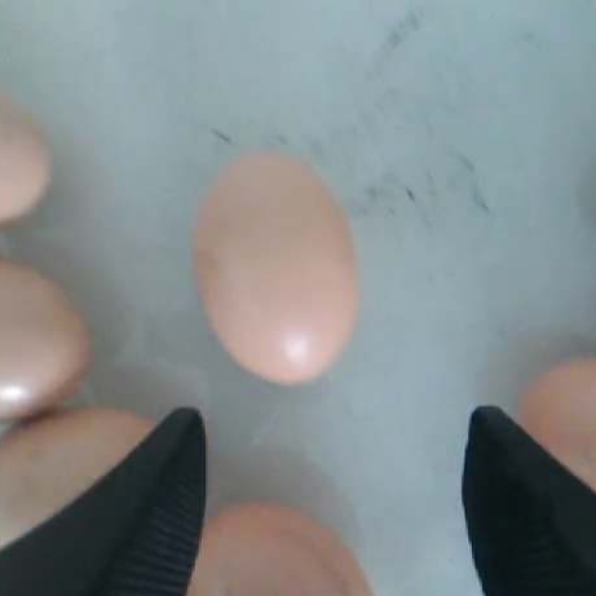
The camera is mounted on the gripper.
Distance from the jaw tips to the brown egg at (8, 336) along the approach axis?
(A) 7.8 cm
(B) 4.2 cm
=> B
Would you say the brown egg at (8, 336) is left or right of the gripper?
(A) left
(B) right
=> A
